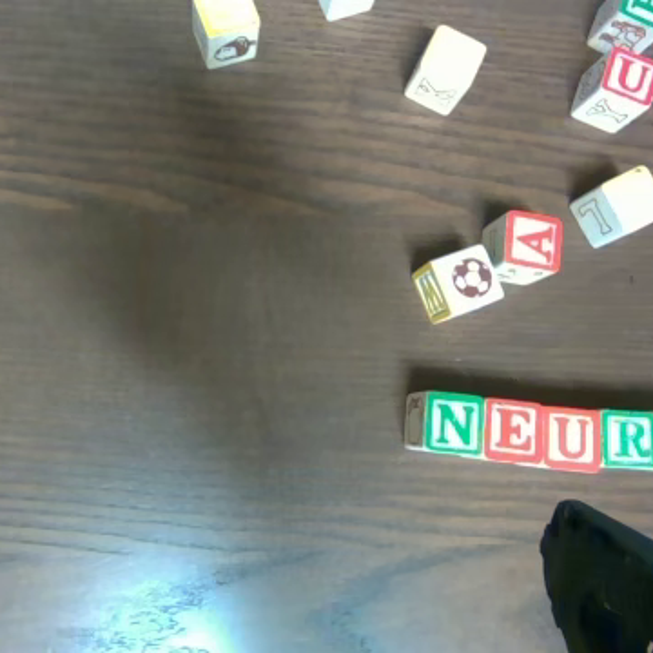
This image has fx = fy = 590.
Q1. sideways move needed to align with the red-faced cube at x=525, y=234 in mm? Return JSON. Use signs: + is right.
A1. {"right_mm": 144}

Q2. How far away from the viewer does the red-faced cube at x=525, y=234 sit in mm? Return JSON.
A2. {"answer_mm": 306}

